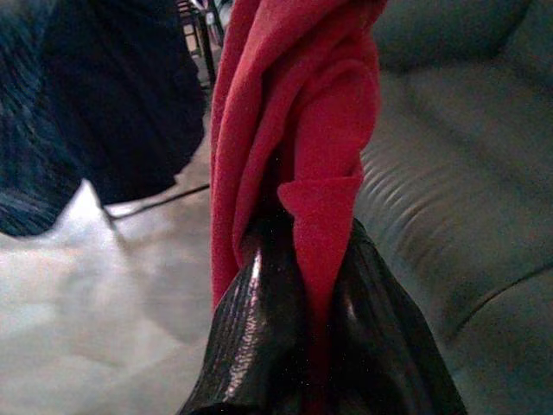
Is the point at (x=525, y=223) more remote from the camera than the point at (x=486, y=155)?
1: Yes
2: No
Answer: 2
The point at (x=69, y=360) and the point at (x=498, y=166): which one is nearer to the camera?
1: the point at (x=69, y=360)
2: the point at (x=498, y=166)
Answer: 2
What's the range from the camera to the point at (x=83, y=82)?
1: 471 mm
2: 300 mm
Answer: 1
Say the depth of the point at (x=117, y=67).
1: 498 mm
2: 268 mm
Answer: 1
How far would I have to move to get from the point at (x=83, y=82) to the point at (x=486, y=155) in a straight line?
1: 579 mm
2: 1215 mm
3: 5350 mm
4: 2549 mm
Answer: 1
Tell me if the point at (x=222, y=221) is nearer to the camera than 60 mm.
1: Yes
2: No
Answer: 2
